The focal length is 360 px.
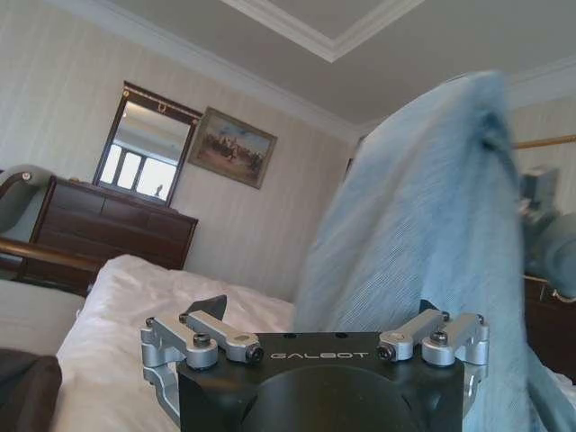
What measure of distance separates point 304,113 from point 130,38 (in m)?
1.877

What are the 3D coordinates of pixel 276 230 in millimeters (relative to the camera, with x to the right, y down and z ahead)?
(-139, 120, 3979)

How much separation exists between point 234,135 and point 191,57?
859 mm

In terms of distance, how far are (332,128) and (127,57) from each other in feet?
7.396

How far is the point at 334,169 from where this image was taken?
4230 millimetres

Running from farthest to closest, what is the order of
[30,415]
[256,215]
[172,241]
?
[256,215]
[172,241]
[30,415]

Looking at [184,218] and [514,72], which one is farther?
[184,218]

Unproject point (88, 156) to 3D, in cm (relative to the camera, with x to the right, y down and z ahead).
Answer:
(-181.8, -58.0, 320.0)

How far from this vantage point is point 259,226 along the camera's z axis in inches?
153.26

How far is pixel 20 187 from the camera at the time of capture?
2.527 meters

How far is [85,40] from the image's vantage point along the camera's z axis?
3.144m

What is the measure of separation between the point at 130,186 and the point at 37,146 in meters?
0.808

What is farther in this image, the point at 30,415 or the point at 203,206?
the point at 203,206

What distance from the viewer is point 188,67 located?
138.05 inches

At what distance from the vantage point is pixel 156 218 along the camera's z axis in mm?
3022

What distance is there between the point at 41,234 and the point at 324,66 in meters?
2.699

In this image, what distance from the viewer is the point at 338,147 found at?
424.0 centimetres

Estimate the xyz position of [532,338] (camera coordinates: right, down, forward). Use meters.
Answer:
(1.326, 0.648, 1.919)

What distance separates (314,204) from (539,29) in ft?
8.410

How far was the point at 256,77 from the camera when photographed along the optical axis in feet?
12.318

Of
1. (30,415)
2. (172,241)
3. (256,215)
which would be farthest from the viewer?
(256,215)

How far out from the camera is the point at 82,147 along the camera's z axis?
3177mm
